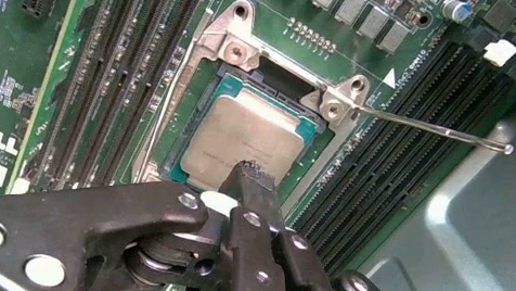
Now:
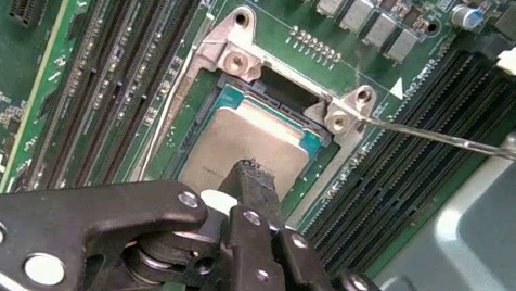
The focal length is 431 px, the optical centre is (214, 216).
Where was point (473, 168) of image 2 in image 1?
[462, 156]
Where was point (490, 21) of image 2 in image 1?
[479, 13]
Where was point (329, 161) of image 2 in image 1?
[324, 147]
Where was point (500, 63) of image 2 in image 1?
[486, 55]
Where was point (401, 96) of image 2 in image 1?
[394, 85]
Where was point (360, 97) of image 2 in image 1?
[354, 86]
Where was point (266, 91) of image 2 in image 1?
[264, 80]
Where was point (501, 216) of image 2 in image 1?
[487, 201]
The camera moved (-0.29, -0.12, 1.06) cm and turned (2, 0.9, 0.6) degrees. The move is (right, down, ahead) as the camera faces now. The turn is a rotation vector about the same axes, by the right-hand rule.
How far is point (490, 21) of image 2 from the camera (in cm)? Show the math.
In image 1: (479, 13)
Lens distortion: small
Without the rotation = (479, 13) rotated by (-2, -0.9, -0.6) degrees = (464, 30)
Shift in x = 464 - 490 = -26 px
Pixels from centre = 464 - 214 = 250 px
Depth = (focal length * move right - pixels from centre * move ahead) / shift = (431 * (-0.29) - 250 * 1.06) / (-26) = (-124.99 - 265) / (-26) = -389.99 / (-26) = 15.0 cm
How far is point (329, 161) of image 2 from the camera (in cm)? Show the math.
In image 1: (324, 147)
Lens distortion: small
Without the rotation = (324, 147) rotated by (-2, -0.9, -0.6) degrees = (316, 161)
Shift in x = 316 - 329 = -13 px
Pixels from centre = 316 - 214 = 102 px
Depth = (focal length * move right - pixels from centre * move ahead) / shift = (431 * (-0.29) - 102 * 1.06) / (-13) = (-124.99 - 108.12) / (-13) = -233.11 / (-13) = 17.9 cm
